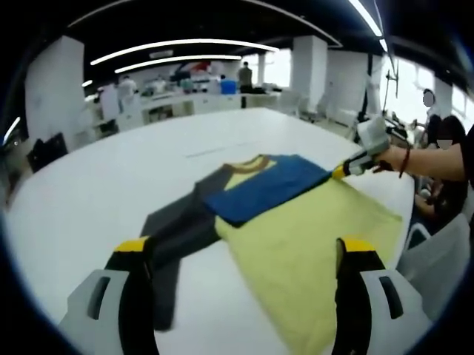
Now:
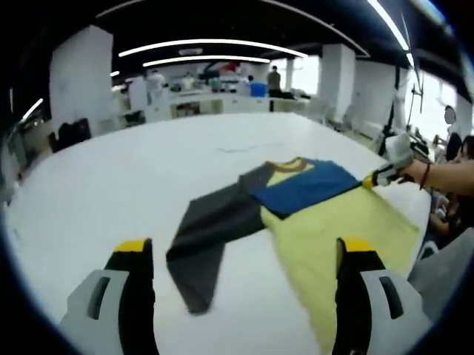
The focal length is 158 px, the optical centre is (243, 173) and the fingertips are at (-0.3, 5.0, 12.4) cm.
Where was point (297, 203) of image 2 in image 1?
[255, 207]
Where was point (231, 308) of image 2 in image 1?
[192, 324]
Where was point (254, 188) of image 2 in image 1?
[209, 195]
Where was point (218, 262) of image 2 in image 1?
[175, 280]
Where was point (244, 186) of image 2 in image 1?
[199, 195]
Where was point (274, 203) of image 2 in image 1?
[229, 209]
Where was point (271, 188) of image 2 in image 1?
[228, 193]
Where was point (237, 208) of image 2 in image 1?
[192, 219]
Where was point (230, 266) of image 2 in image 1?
[188, 283]
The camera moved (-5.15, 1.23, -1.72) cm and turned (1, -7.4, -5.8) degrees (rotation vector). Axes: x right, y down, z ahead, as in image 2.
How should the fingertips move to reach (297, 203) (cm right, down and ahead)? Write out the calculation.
Same point in image 1: (255, 207)
Lens distortion: too large to triangulate
Estimated depth ≈ 29.4 cm
Right of the camera ≈ 10.7 cm
Down from the camera ≈ 6.0 cm
Offset = (right, down, depth) − fingertips = (10.7, 6.0, 29.4) − (-0.3, 5.0, 12.4) = (11.0, 1.0, 17.0) cm
If I closed now, would that point be between the fingertips? no
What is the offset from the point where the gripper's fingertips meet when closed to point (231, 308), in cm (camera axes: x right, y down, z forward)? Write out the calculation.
Same point in image 1: (192, 324)
Lens distortion: too large to triangulate
Estimated depth ≈ 13.8 cm
Right of the camera ≈ -1.4 cm
Down from the camera ≈ 16.3 cm
Offset = (right, down, depth) − fingertips = (-1.4, 16.3, 13.8) − (-0.3, 5.0, 12.4) = (-1.1, 11.3, 1.4) cm
If I closed now, would that point be between the fingertips? no
